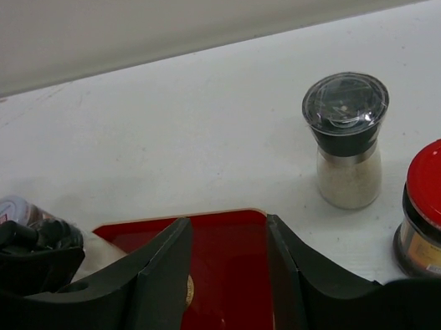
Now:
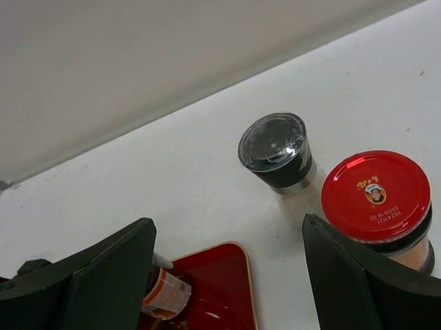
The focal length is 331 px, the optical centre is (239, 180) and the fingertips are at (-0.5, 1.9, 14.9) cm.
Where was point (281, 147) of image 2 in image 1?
[359, 112]
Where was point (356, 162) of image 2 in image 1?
out of view
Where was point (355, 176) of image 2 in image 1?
out of view
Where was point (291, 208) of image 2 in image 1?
[333, 180]
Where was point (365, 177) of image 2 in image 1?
out of view
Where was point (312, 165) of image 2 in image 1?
[376, 140]
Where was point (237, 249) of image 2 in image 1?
[260, 213]
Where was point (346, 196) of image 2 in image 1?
[439, 180]
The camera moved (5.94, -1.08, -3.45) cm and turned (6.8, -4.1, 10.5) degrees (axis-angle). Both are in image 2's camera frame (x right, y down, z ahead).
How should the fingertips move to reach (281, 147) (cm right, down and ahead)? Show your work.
Same point in image 1: (359, 112)
Lens distortion: small
Without the rotation = (359, 112) rotated by (-6.8, 4.1, -10.5) degrees = (372, 128)
Disparity in x = 372 − 281 = 91 px
Pixels from centre = 372 − 239 = 133 px
Depth = (focal length × move right − pixels from centre × move ahead) ÷ disparity = (331 × 5.94 − 133 × (-3.45)) ÷ 91 = (1966.14 − (-458.85)) ÷ 91 = 2424.99 ÷ 91 = 26.6 cm
Right of the camera = (x − centre x) × depth ÷ focal length = (281 − 239) × 26.6 ÷ 331 = 3.4 cm
Down from the camera = (y − centre y) × depth ÷ focal length = (147 − 180) × 26.6 ÷ 331 = -2.7 cm
Offset = (right, down, depth) − fingertips = (3.4, -2.7, 26.6) − (-0.5, 1.9, 14.9) = (3.9, -4.6, 11.7) cm
Would closing now pinch that exact spot? no
